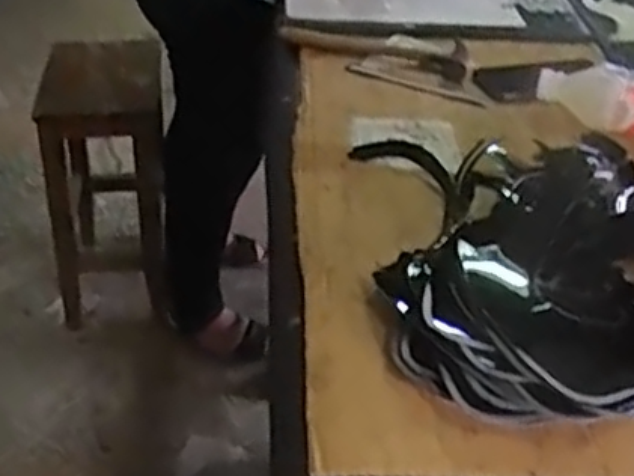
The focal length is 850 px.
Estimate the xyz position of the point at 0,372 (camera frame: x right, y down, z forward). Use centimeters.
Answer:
(-65.7, 28.0, 173.6)

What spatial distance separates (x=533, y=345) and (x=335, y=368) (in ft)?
0.468

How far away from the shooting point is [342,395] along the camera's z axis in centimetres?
60.7

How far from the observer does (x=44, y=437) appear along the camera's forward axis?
5.278 feet

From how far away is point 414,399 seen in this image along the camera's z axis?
0.595m

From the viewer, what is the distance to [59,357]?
5.879 ft

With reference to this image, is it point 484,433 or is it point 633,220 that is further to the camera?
point 633,220

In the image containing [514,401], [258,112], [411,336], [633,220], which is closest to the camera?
[514,401]

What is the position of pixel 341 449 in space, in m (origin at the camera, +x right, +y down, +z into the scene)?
(0.016, 0.141, 0.568)

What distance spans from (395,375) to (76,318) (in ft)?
4.798

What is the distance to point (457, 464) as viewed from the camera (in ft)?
1.842

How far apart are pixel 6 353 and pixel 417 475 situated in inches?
56.95

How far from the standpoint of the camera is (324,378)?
623 mm

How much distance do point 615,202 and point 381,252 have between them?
0.692 ft

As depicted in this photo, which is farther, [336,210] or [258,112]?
[258,112]

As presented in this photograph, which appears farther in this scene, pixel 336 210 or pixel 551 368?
pixel 336 210

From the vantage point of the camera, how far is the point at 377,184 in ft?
2.796

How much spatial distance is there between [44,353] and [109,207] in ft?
2.032

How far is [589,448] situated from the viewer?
0.575 metres

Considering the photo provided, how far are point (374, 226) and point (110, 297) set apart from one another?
1322 millimetres

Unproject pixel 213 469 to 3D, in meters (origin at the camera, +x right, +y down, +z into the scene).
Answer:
(-0.194, 0.428, 1.569)

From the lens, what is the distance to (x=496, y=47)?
3.815ft

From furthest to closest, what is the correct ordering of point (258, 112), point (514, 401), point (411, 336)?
point (258, 112) > point (411, 336) > point (514, 401)
